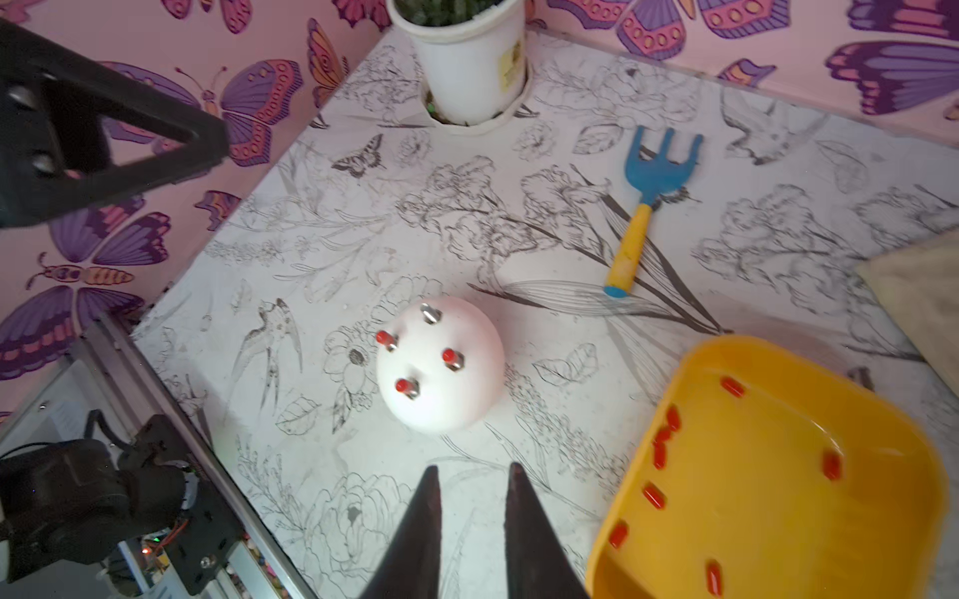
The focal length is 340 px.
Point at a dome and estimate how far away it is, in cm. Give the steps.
Location: (455, 405)
Endpoints: (404, 311), (476, 420)
Apparent size = sqrt((476 - 404)**2 + (420 - 311)**2) = 131 px
Real size ~ 10.5 cm
Depth = focal length * real size / apparent size = 340 * 10.5 / 131 = 27.3 cm
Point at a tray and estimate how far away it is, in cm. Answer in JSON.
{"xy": [767, 517], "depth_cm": 27.8}
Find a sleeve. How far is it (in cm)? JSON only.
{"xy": [653, 495], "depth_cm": 29.6}
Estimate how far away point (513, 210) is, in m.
0.426
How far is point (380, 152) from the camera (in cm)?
50.4
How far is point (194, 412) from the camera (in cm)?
42.6
